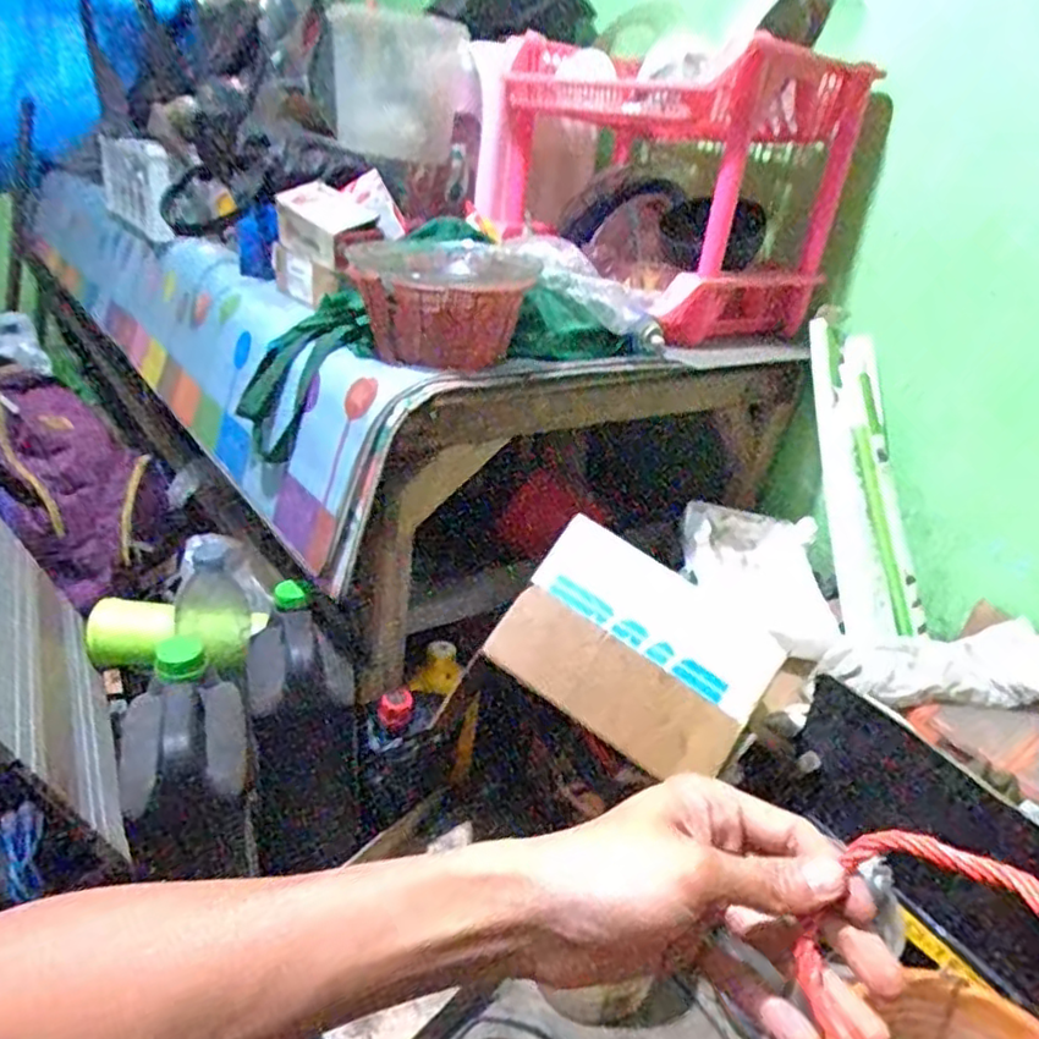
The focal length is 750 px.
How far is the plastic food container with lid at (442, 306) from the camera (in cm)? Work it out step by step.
Endpoints: (345, 268), (538, 275)
True size ≈ 22.0 cm
Size in pixels = √((538 − 345)² + (275 − 268)²) = 193 px
Depth = focal length × true size ÷ size in pixels = 750 × 22.0 ÷ 193 = 85.5 cm
